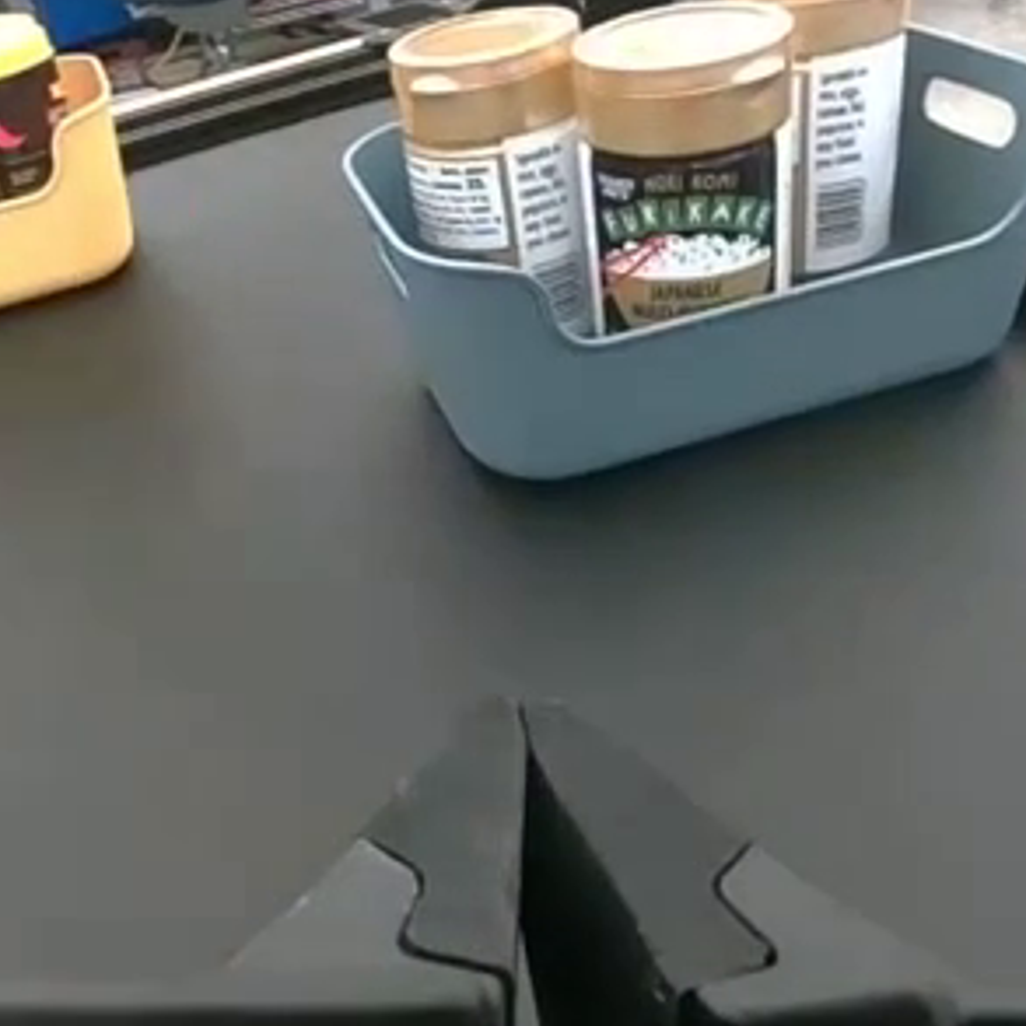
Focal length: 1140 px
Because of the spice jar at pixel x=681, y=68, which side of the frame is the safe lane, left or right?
Left.

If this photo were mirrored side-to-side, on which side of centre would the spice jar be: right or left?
Left.

